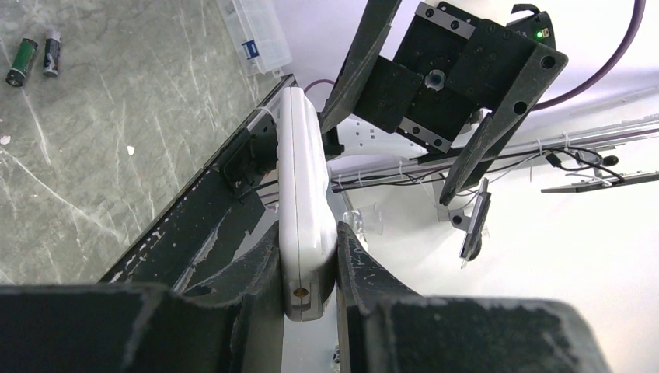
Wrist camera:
Q: distance camera the spot at (618, 213)
A rough figure will do.
A: 101 centimetres
Q: Estimate how far from the lens the spot at (202, 106) is. A rough figure will do.
A: 47 centimetres
Q: Is the spot at (363, 57) further back in the scene than the spot at (631, 175)?
A: Nope
Q: Work out how far the spot at (631, 311) is from the spot at (631, 175). A rough figure will do.
A: 92 centimetres
Q: Compute the depth of the spot at (631, 311) in camera coordinates. A rough figure will do.
A: 124 centimetres
Q: Tell me the distance from the viewpoint to the spot at (542, 200). A rough figure will do.
A: 105 centimetres
Q: Give the depth of the spot at (312, 251) relative to the camera. A rough figure will do.
A: 10 centimetres
Q: What's the length of the vector from the spot at (618, 213) to the spot at (542, 200)? A rough figure will do.
A: 22 centimetres
